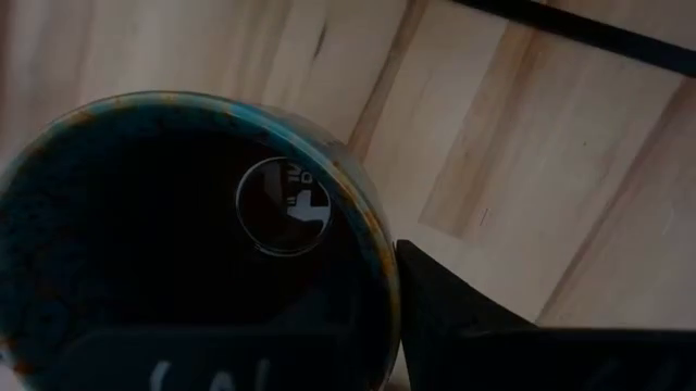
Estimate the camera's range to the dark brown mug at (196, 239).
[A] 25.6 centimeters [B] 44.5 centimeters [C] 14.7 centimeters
[C] 14.7 centimeters
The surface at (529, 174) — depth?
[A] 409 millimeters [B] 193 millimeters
[B] 193 millimeters
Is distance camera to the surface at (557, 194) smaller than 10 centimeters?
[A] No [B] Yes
[A] No
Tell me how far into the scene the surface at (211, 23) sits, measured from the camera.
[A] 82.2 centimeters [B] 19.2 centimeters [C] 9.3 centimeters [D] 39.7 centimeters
[B] 19.2 centimeters
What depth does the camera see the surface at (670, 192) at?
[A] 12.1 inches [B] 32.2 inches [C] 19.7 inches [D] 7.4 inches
[D] 7.4 inches
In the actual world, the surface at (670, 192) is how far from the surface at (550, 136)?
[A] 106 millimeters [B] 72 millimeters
[B] 72 millimeters
